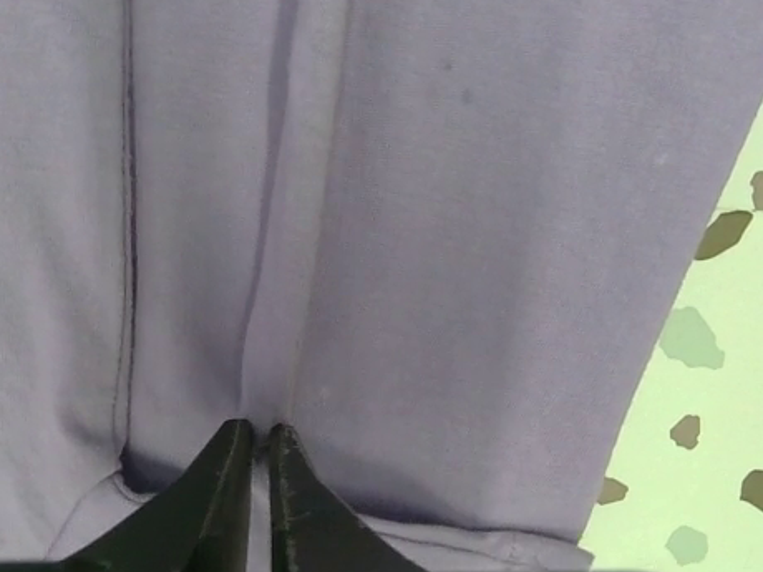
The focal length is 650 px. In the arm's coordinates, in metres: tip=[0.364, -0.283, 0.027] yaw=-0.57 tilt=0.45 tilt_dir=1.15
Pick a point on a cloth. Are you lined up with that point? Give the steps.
Cloth: at (110, 189)
Going straight down, the gripper lands at: (264, 413)
Gap right in the picture ≈ -0.032 m
Gap up in the picture ≈ 0.053 m
Picture right, in the arm's axes = (cos(yaw), sin(yaw)) = (cos(-0.57), sin(-0.57)) = (0.842, -0.540)
Picture up, in the arm's axes = (-sin(yaw), cos(yaw)) = (0.540, 0.842)
Move = gap right × picture right + gap up × picture up = -0.032 × (0.842, -0.540) + 0.053 × (0.540, 0.842) = (0.002, 0.062) m
Target = tip + move = (0.364, -0.283) + (0.002, 0.062) = (0.366, -0.221) m
Length of the move = √(0.002² + 0.062²) = 0.062 m
Lined up (within 0.02 m)? 0.062 ≥ 0.02, so no
